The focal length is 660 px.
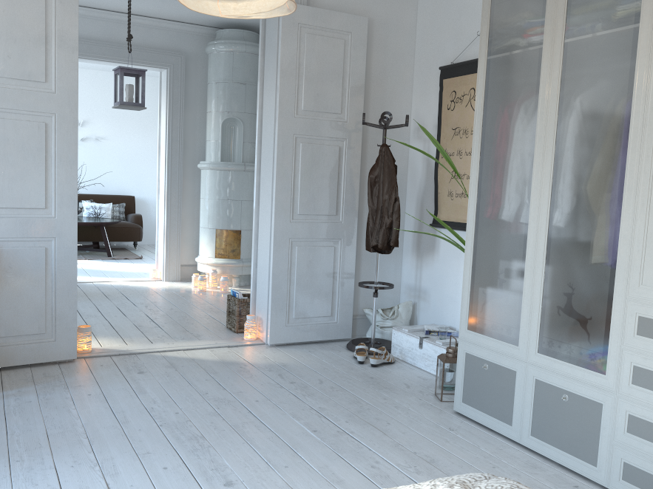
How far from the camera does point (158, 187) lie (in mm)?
7462

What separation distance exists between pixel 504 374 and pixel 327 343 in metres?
1.91

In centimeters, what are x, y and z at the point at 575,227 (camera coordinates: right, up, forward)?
(183, 13, 483)

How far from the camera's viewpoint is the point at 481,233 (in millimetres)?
5792

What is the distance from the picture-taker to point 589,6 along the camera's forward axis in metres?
5.10

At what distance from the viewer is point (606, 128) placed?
478cm

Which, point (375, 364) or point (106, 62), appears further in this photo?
point (106, 62)

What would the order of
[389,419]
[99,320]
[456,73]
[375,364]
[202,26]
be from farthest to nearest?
[202,26] > [99,320] > [456,73] > [375,364] > [389,419]

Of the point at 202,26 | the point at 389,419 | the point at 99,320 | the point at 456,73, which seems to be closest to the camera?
the point at 389,419

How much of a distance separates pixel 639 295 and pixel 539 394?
2.25 feet

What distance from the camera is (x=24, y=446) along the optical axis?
8.94ft

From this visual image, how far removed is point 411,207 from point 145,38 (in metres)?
3.76

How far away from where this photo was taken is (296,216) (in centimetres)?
459

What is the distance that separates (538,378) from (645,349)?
0.57 m

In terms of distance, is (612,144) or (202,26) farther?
(202,26)

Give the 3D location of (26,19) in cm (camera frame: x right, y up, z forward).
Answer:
(-166, 125, 365)

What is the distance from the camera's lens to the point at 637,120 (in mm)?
2469

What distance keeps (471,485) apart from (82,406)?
251cm

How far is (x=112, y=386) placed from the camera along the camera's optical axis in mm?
3567

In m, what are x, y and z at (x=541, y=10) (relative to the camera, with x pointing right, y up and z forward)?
(1.86, 2.03, 5.73)

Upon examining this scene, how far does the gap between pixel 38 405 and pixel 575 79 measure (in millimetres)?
4566

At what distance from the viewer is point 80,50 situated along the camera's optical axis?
6.66 m

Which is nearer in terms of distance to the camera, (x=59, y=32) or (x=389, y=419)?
(x=389, y=419)
